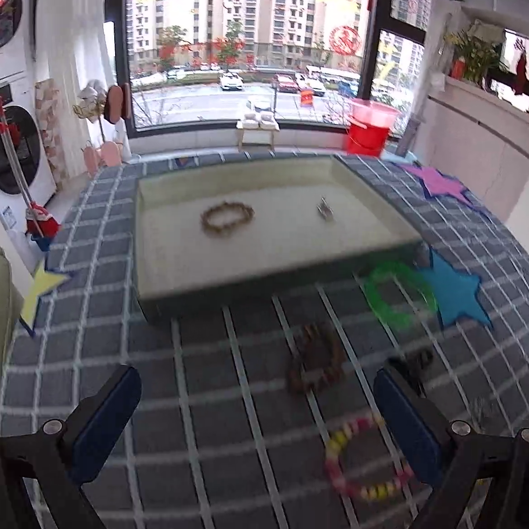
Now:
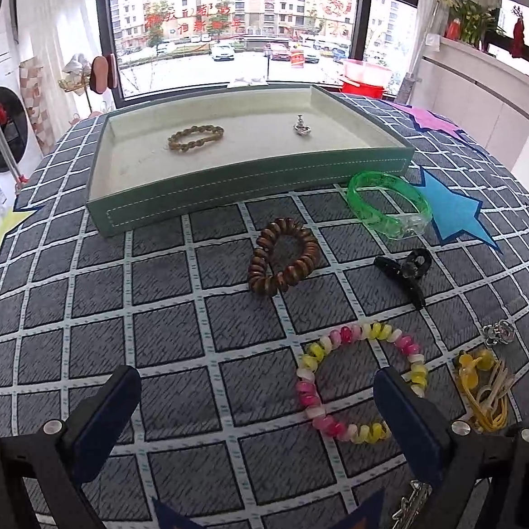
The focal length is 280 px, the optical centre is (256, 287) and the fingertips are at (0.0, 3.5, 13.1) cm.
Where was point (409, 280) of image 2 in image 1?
[414, 377]
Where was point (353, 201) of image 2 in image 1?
[371, 297]
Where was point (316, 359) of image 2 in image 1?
[340, 445]
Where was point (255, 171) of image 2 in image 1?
[288, 270]
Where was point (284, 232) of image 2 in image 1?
[316, 337]
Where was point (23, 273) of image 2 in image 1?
[68, 347]
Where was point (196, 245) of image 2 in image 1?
[239, 341]
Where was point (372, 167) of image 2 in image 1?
[388, 258]
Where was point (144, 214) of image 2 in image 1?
[190, 307]
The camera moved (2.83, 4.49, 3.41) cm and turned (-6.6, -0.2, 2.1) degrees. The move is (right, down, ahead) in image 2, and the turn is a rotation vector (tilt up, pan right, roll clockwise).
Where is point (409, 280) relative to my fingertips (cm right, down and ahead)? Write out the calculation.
In image 1: (414, 377)
Lens distortion: too large to triangulate
Depth by eye ≈ 15.4 cm
Right of the camera ≈ 9.4 cm
Down from the camera ≈ -0.4 cm
Offset = (right, down, depth) - fingertips = (9.4, -0.4, 15.4) - (0.0, 3.5, 13.1) = (9.4, -3.9, 2.3) cm
Is that point where the fingertips would close? no
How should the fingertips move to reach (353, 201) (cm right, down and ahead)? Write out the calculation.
In image 1: (371, 297)
Lens distortion: too large to triangulate
Depth by eye ≈ 19.9 cm
Right of the camera ≈ 7.5 cm
Down from the camera ≈ -6.6 cm
Offset = (right, down, depth) - fingertips = (7.5, -6.6, 19.9) - (0.0, 3.5, 13.1) = (7.5, -10.1, 6.8) cm
Is that point where the fingertips would close? no
